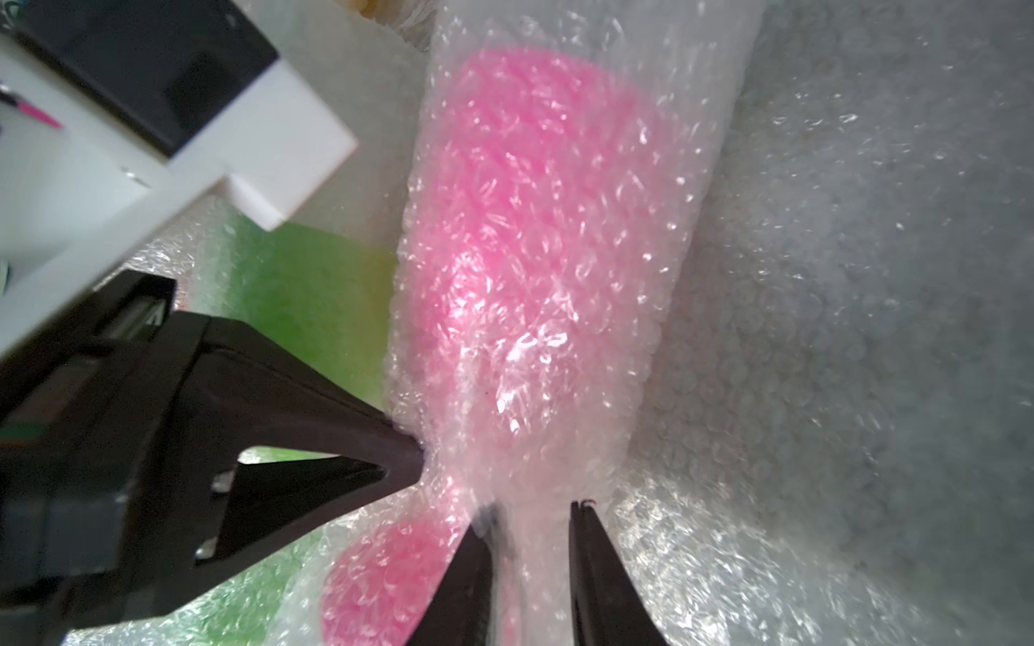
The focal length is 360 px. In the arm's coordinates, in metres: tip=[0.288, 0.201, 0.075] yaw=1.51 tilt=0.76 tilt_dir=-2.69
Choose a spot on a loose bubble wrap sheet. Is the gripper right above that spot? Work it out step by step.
Loose bubble wrap sheet: at (838, 335)
Going straight down, the gripper lands at: (594, 473)
Error right in the image ~ 0.090 m
Error up in the image ~ 0.053 m
Image right, in the arm's axes = (cos(yaw), sin(yaw)) = (cos(1.51), sin(1.51)) = (0.061, 0.998)
Image up, in the arm's axes = (-sin(yaw), cos(yaw)) = (-0.998, 0.061)
Move = error right * image right + error up * image up = 0.090 * (0.061, 0.998) + 0.053 * (-0.998, 0.061) = (-0.047, 0.093) m
Goal = tip + move = (0.288, 0.201) + (-0.047, 0.093) = (0.241, 0.294) m
Distance to move = sqrt((-0.047)**2 + 0.093**2) = 0.104 m
Lined up (within 0.02 m)? 0.104 >= 0.02, so no
